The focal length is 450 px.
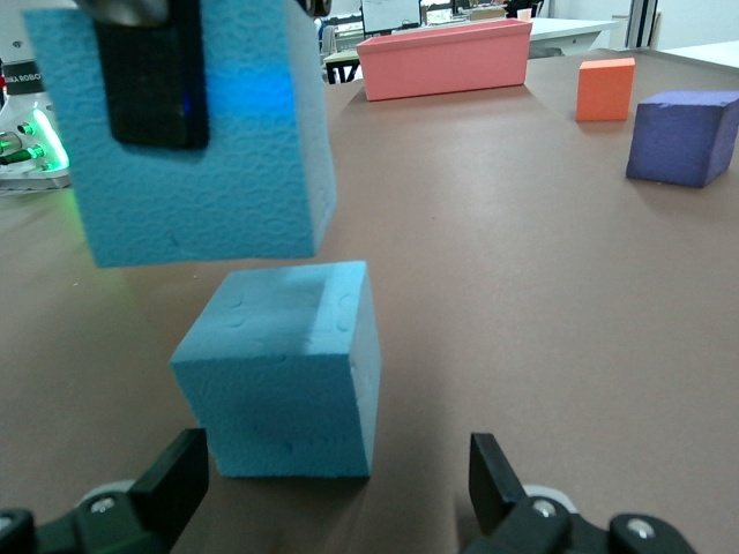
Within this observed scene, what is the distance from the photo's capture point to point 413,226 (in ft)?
1.169

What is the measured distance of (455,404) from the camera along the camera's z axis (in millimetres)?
193

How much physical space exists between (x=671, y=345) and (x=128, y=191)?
22.8cm

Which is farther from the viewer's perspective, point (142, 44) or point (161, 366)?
point (161, 366)

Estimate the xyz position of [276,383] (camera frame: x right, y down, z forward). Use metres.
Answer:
(-0.031, 0.034, 0.145)

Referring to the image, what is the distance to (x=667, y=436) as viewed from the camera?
0.542ft

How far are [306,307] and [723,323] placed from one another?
7.95 inches

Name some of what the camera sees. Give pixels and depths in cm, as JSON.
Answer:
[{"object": "held block", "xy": [232, 173], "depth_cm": 11.3}]

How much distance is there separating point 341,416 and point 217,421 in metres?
0.045

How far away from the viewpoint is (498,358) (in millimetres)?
214

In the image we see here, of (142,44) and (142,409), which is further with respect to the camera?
(142,409)

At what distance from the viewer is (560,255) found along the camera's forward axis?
290mm

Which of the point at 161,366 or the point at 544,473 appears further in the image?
the point at 161,366

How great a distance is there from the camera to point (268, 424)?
0.155 m

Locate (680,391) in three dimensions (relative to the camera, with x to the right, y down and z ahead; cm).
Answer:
(12.7, 4.7, 18.2)

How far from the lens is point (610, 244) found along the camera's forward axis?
295 millimetres

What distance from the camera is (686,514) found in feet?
0.462

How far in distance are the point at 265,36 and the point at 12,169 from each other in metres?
0.722
